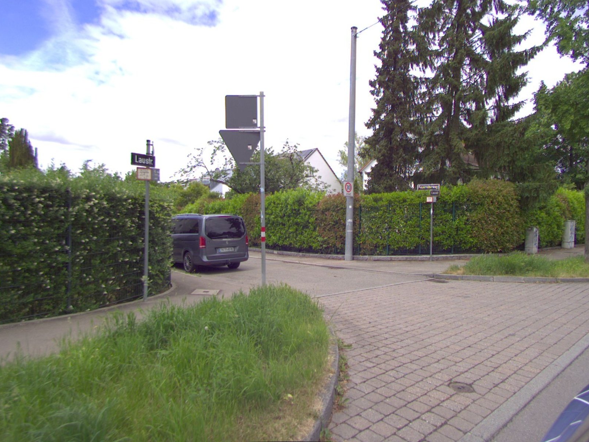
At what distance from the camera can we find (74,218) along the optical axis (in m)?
5.14

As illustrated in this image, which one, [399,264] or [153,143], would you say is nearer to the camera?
[153,143]

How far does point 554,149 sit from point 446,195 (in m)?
50.4

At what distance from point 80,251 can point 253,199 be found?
1554cm

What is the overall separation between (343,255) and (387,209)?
8.62ft

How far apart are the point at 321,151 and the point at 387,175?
27.5 m

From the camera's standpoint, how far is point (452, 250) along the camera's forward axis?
14.6 meters

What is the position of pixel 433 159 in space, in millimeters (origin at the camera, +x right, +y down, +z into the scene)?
(5798, -2464, 15283)

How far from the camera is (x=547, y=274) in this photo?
996 cm

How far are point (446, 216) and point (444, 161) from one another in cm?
346

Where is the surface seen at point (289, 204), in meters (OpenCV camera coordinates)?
(-0.25, -0.79, 17.75)

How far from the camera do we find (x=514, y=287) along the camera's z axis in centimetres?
863

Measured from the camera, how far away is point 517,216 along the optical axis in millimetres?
14500

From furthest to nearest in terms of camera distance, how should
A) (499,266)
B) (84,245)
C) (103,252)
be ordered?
1. (499,266)
2. (103,252)
3. (84,245)

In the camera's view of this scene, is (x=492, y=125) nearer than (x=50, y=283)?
No

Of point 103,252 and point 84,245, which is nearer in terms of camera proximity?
point 84,245

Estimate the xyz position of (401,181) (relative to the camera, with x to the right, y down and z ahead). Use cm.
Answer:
(474, -168, 1625)

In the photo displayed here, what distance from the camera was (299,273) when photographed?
11.4 m

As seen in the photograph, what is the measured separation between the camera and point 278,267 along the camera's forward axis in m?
13.2

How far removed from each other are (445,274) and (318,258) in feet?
20.3

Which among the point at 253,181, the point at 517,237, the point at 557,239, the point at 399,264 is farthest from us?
the point at 253,181

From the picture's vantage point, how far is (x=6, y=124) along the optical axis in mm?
45204

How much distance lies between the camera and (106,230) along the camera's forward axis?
5.73 m
